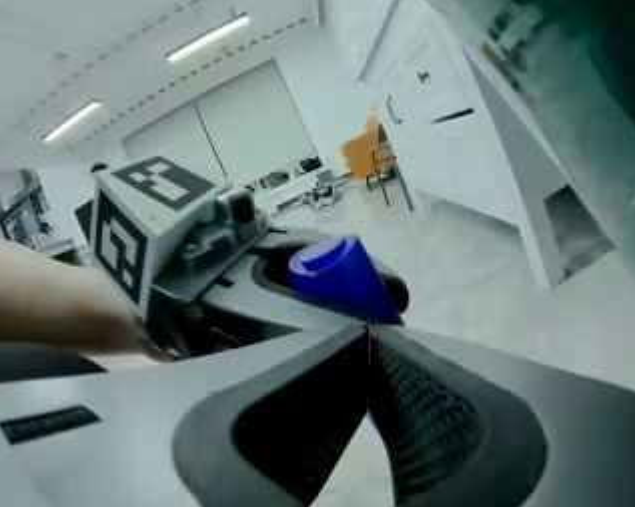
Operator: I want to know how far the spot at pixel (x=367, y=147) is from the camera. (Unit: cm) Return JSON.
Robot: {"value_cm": 270.5}
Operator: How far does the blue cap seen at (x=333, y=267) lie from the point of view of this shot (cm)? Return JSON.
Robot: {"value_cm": 16.4}
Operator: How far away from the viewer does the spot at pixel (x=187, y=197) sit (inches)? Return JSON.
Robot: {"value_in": 7.5}
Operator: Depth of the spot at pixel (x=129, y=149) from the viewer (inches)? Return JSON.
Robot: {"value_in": 205.2}
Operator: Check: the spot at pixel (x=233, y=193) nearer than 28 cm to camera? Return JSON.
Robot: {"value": true}
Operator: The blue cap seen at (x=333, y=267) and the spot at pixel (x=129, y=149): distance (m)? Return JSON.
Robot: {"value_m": 6.509}
